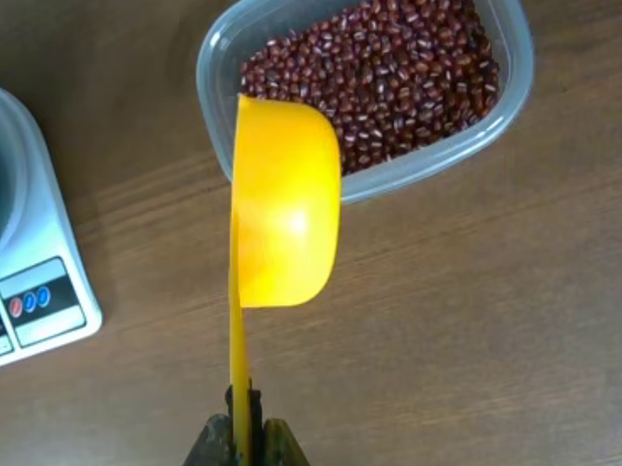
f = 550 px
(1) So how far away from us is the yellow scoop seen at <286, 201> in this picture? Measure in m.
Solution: 0.125 m
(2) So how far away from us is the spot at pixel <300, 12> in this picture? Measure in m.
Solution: 0.304 m
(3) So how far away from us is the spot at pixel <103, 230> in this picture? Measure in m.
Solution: 0.400 m
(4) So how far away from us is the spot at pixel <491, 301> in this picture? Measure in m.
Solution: 0.334 m
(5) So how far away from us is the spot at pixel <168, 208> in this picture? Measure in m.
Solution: 0.386 m
